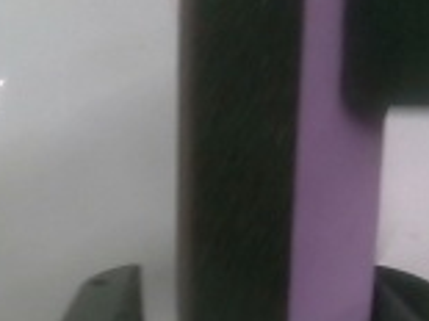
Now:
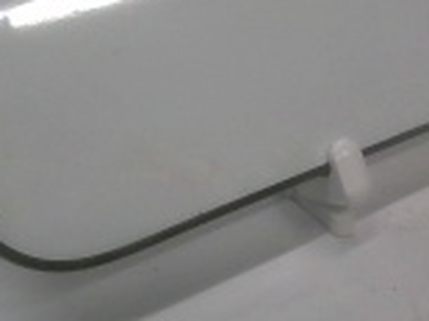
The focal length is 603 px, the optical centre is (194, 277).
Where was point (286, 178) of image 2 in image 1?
out of view
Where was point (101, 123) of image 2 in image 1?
out of view
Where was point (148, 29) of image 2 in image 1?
out of view
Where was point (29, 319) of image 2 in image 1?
out of view
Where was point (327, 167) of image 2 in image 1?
out of view
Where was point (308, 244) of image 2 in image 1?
out of view
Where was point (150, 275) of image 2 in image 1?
out of view
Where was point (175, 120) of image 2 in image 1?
out of view
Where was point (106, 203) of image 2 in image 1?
out of view
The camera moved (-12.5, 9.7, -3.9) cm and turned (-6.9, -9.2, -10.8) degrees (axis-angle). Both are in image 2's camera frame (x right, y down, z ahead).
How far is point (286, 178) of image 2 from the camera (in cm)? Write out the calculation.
Same point in image 1: out of view, so can't triangulate
Depth by eye ≈ 19.9 cm
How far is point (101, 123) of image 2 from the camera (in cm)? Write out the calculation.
Same point in image 1: out of view, so can't triangulate
Depth by eye ≈ 17.0 cm
